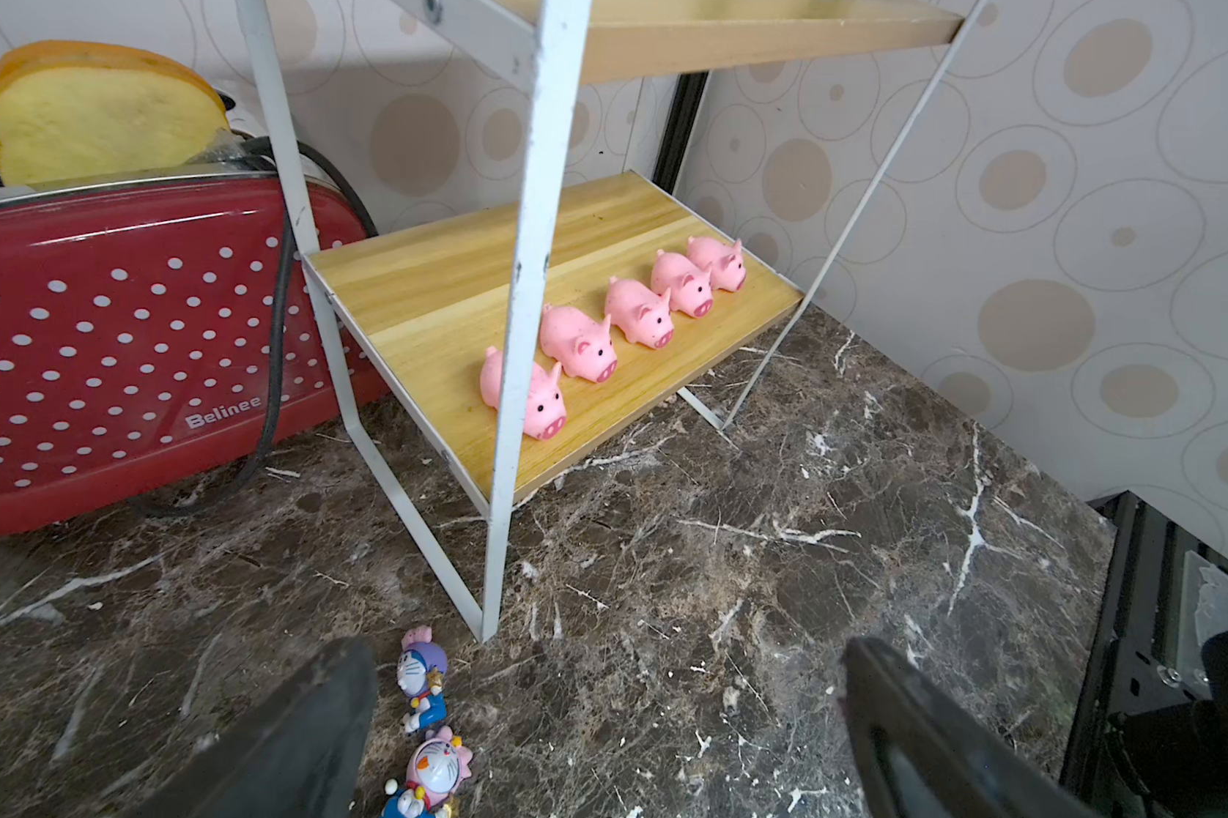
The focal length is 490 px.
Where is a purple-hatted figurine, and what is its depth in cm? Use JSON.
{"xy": [423, 665], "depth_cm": 29.1}
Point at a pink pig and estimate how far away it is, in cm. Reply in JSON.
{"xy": [574, 338], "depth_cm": 26.1}
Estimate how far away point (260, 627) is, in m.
0.311
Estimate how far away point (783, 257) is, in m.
0.773
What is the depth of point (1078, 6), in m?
0.460
